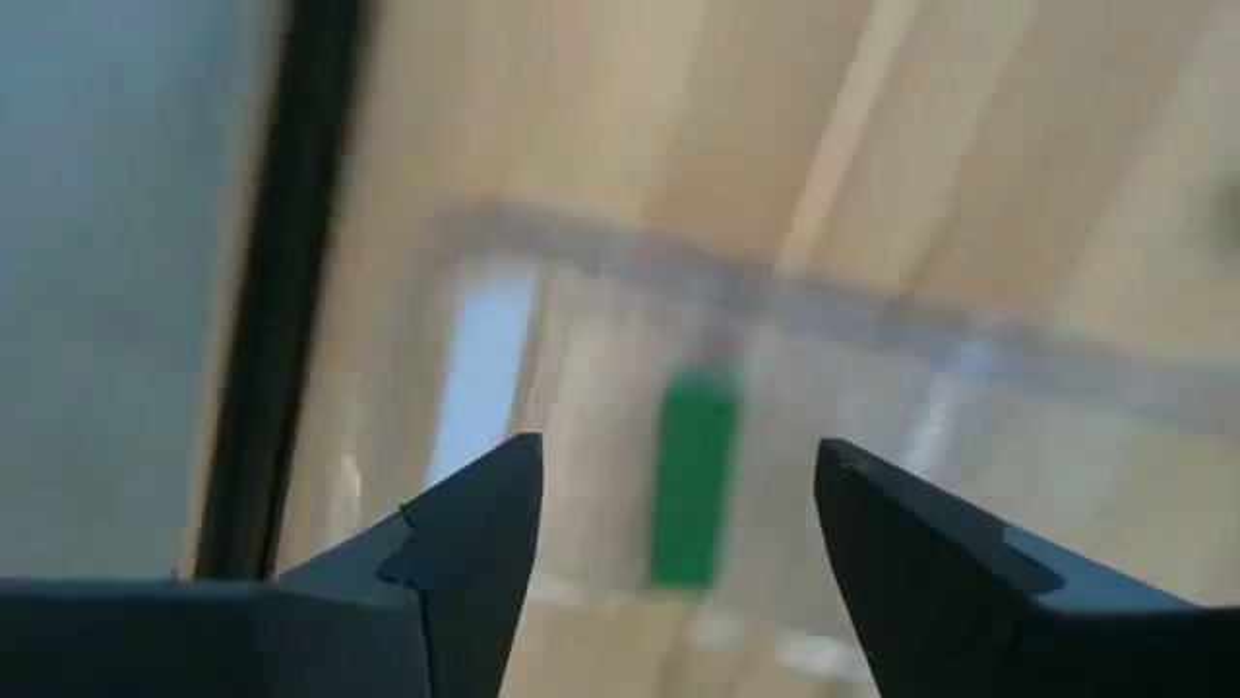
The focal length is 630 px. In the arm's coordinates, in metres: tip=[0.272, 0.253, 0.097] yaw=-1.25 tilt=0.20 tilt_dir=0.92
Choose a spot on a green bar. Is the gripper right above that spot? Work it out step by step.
Green bar: pixel (694, 481)
Where the gripper would land: (693, 348)
Offset right in the picture ≈ 0.001 m
Offset up in the picture ≈ -0.049 m
Picture right, in the arm's axes = (cos(yaw), sin(yaw)) = (cos(-1.25), sin(-1.25)) = (0.315, -0.949)
Picture up, in the arm's axes = (-sin(yaw), cos(yaw)) = (0.949, 0.315)
Move = offset right * picture right + offset up * picture up = 0.001 * (0.315, -0.949) + (-0.049) * (0.949, 0.315) = (-0.046, -0.016) m
Goal = tip + move = (0.272, 0.253) + (-0.046, -0.016) = (0.226, 0.237) m
Length of the move = sqrt((-0.046)^2 + (-0.016)^2) = 0.049 m
Lined up (within 0.02 m)? 0.049 >= 0.02, so no
